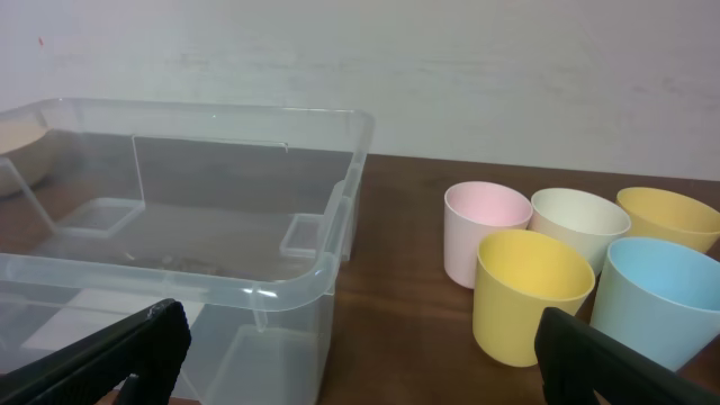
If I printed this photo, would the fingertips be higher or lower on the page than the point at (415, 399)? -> Higher
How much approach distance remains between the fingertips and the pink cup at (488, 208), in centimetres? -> 24.7 centimetres
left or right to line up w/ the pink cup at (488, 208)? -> Right
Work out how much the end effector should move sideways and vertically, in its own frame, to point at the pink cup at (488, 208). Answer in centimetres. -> 12.6 centimetres right and 8.2 centimetres down
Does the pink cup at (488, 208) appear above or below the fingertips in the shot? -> Above
